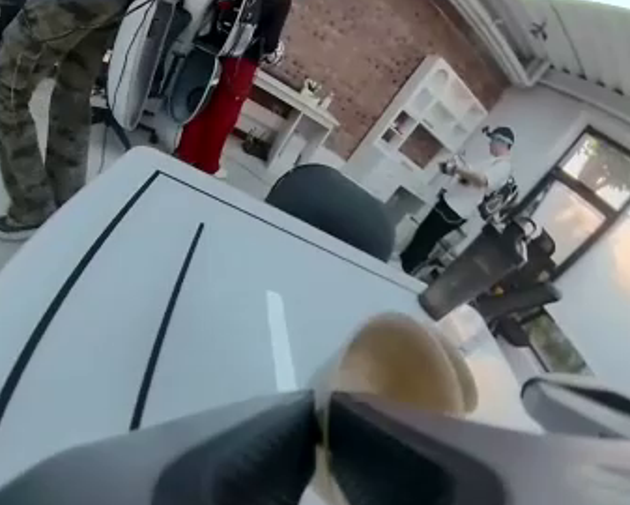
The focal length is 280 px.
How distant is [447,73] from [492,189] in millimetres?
1552

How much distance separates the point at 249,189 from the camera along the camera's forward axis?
230.5cm

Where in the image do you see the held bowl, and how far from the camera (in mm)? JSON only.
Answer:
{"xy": [406, 365], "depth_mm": 149}

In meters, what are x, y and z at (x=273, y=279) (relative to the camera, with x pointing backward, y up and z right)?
(-0.320, -0.031, -0.047)

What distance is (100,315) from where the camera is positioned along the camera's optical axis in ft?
0.57

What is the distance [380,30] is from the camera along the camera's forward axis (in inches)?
97.36

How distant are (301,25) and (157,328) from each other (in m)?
3.13

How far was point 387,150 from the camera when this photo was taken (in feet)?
10.26

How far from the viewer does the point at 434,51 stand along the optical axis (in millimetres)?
2673

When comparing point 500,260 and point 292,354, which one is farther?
point 500,260

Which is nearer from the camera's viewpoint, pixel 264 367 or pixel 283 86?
pixel 264 367

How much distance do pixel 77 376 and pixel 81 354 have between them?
0.052ft

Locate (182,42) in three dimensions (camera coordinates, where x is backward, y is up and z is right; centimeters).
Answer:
(-175.7, 161.7, -102.2)

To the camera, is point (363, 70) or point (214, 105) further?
point (363, 70)

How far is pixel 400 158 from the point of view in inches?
129.43

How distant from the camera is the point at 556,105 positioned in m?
2.48

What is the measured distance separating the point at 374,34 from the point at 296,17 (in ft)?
2.74

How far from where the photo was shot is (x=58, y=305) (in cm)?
15.7
